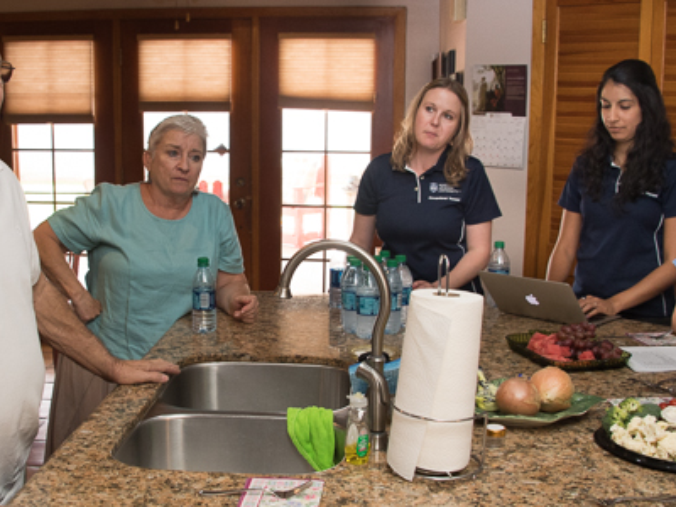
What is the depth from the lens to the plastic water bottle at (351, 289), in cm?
213.9
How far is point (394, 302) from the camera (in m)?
2.10
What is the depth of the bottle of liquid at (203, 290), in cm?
212.9
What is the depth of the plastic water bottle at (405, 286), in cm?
217.4
